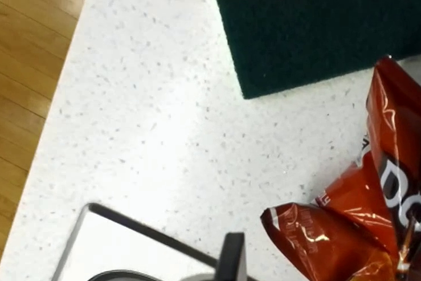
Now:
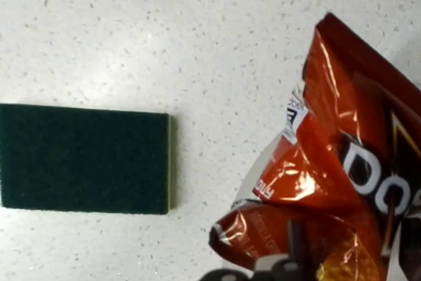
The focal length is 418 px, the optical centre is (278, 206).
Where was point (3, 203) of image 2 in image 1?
[244, 95]
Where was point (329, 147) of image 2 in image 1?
moved
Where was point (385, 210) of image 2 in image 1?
moved
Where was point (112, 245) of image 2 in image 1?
hidden
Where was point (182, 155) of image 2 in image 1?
out of view
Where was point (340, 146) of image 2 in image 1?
moved
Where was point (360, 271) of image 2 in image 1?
moved
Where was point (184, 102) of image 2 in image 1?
out of view
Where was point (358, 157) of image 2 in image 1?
moved
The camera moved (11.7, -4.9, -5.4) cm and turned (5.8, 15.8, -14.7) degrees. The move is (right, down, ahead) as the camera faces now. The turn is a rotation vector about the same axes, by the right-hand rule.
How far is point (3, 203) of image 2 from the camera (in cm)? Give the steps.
In image 1: (244, 95)
Lens distortion: small
With the camera's turn undone = (244, 95) rotated by (-5.8, -15.8, 14.7) degrees = (151, 114)
Parallax in x = 151 - 3 = 148 px
Pixels from centre = 151 - 278 = -127 px
Depth = (focal length * move right - pixels from centre * move ahead) / parallax = (418 * 11.7 - (-127) * (-5.4)) / 148 = (4890.6 - 685.8) / 148 = 4204.8 / 148 = 28.4 cm
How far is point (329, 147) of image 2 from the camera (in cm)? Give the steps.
In image 1: it moved, so can't triangulate
Depth by eye: about 15.3 cm
